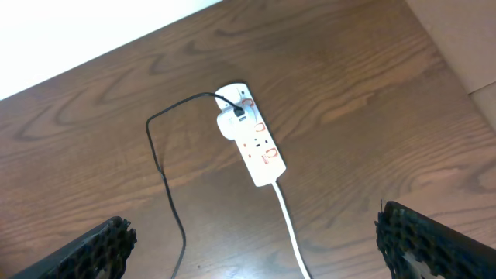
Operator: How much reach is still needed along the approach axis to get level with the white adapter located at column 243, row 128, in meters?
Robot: 0.347 meters.
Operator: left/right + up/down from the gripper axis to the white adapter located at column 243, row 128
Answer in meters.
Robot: Left: 0.006 meters, down: 0.100 meters.
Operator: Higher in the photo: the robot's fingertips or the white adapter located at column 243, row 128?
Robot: The white adapter located at column 243, row 128.
